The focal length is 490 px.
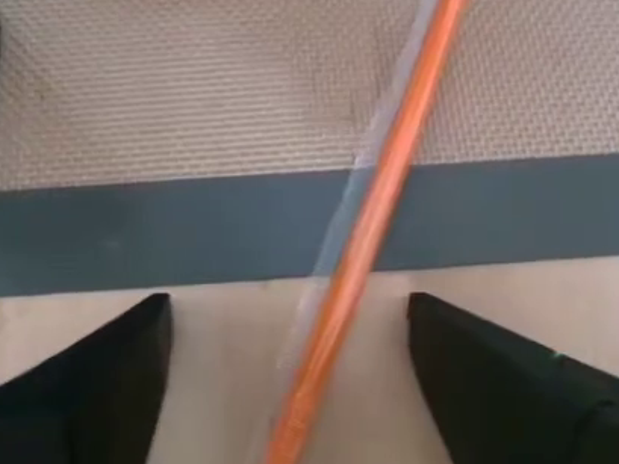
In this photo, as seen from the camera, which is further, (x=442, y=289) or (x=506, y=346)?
(x=442, y=289)

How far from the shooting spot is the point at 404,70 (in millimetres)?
122

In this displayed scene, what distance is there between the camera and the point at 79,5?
0.12 meters

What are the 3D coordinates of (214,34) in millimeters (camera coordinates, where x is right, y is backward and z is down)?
(-23, -118, -48)

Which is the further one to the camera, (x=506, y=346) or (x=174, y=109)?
(x=174, y=109)

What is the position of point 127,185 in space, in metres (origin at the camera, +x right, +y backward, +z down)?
(-0.041, -0.106, -0.010)

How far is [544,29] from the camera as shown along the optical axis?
130 millimetres

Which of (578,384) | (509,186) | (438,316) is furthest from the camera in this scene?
(509,186)

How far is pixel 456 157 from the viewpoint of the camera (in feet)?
0.39

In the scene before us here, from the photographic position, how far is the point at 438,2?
0.420 ft

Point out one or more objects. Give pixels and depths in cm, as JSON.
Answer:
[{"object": "stick", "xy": [357, 266], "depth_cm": 10.7}]

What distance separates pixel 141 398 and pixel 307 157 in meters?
0.06

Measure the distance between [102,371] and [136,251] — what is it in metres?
0.04

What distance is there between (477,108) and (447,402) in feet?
0.23

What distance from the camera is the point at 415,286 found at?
4.33 inches

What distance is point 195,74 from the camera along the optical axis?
0.375 ft

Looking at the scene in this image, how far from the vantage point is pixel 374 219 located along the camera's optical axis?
0.11m

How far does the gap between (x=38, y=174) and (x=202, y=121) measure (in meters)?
0.04
